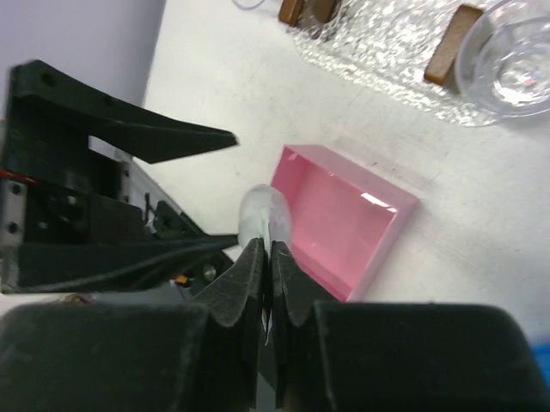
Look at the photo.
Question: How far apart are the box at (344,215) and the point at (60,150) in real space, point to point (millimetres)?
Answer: About 324mm.

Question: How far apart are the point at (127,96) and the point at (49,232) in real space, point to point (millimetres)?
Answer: About 610mm.

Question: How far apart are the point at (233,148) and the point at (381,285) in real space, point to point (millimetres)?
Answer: About 301mm.

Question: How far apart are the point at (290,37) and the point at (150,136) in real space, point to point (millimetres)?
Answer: About 310mm.

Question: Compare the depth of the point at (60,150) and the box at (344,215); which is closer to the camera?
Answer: The point at (60,150).

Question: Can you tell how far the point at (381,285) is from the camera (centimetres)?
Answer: About 41.7cm.

